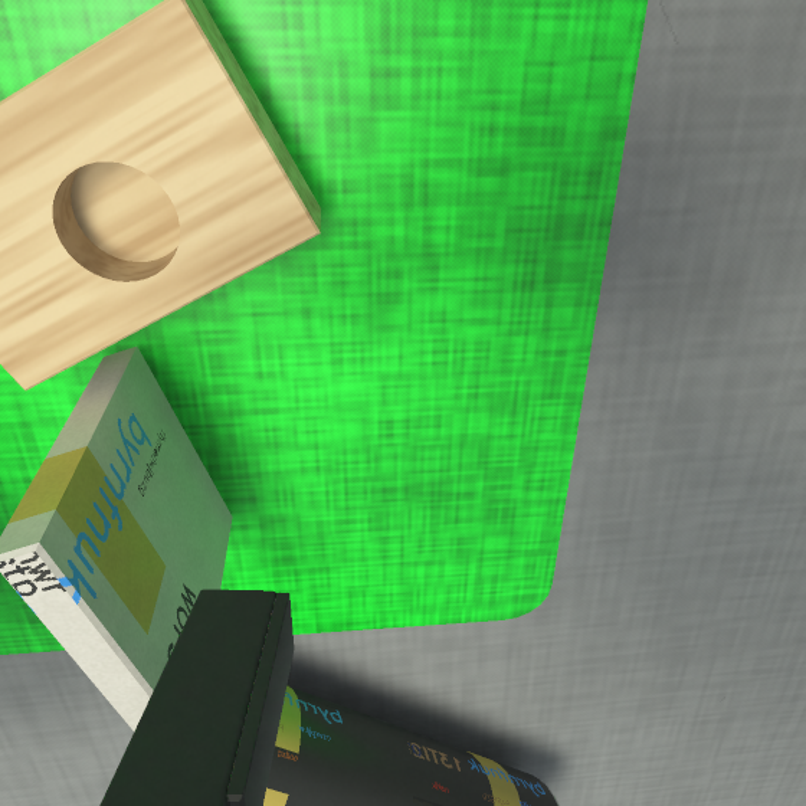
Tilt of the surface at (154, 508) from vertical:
0 deg
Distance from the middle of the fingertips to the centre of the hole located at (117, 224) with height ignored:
3 inches
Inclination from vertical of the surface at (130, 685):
89 deg
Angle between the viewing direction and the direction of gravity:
31 deg
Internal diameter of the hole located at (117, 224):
1 inch
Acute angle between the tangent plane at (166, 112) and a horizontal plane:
0 deg
